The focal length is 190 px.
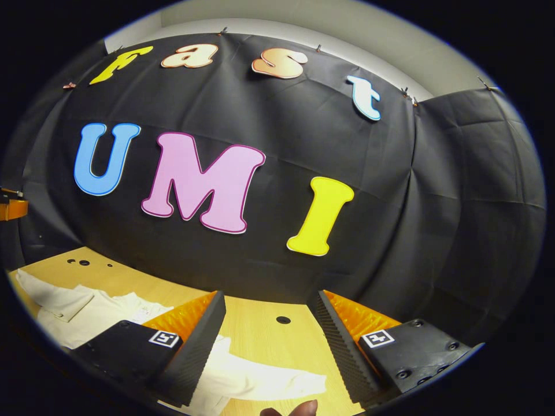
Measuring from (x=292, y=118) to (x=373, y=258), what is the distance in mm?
734

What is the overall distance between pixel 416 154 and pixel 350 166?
0.478m

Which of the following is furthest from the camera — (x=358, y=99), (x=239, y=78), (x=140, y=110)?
(x=358, y=99)

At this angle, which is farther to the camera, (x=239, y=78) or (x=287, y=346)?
(x=239, y=78)

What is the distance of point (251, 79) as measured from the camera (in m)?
0.525

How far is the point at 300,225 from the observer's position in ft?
2.082

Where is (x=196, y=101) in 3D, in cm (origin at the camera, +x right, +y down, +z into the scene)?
(-26.8, -41.7, 49.2)

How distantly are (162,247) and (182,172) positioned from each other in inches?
12.33

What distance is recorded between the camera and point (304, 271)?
26.51 inches

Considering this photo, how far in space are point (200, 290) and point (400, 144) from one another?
45.94 inches

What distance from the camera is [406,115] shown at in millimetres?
712

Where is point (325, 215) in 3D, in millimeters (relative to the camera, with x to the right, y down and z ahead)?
(170, 31, 644)

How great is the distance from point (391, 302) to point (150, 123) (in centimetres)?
129.2

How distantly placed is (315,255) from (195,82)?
0.859 metres

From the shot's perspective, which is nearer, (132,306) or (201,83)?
(132,306)

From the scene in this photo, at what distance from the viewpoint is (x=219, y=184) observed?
1.795 ft

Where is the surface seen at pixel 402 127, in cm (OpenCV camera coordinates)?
(65.0, -47.3, 70.8)

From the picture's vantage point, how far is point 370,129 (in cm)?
66.1

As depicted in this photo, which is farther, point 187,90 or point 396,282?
point 396,282

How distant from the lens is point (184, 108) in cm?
48.5

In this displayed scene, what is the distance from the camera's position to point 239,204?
1.872 feet

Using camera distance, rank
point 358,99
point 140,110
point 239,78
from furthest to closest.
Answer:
point 358,99, point 239,78, point 140,110

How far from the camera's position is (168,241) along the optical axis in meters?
0.556
